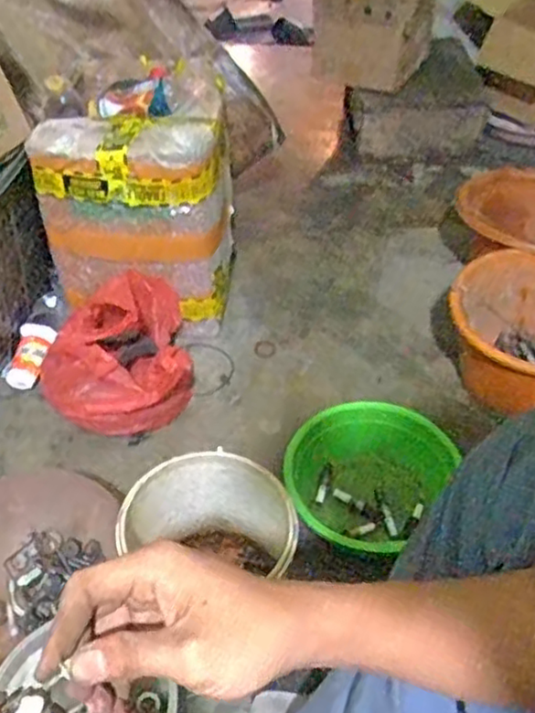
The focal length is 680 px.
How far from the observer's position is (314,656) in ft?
1.144

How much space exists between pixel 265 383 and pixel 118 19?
65.4 centimetres

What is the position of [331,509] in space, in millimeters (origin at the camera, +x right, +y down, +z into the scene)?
(86, 205, 909)

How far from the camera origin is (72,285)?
3.523ft

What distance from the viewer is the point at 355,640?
35.9 cm

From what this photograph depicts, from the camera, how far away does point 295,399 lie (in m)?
1.082

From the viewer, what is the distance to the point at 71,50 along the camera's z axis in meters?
1.196

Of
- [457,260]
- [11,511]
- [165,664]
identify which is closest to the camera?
[165,664]

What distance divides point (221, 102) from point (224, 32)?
1264 mm

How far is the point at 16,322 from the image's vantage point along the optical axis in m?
1.055

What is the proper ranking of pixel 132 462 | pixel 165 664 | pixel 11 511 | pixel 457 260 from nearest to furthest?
pixel 165 664 → pixel 11 511 → pixel 132 462 → pixel 457 260

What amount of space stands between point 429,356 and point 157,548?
837mm

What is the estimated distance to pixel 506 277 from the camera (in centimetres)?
107.6

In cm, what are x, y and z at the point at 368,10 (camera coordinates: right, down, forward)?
(20.8, -71.7, 142.7)

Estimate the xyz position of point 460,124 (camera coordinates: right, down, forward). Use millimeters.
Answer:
(416, -499, 1485)

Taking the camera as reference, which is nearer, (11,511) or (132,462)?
(11,511)

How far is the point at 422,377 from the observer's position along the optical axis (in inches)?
44.16

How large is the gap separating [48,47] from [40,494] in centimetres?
79.4

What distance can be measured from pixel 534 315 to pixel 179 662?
91.5 cm

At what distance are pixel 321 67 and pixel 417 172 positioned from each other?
400 millimetres

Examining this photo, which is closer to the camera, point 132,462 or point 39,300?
point 132,462

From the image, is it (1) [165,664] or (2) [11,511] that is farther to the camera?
(2) [11,511]

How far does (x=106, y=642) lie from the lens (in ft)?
1.086
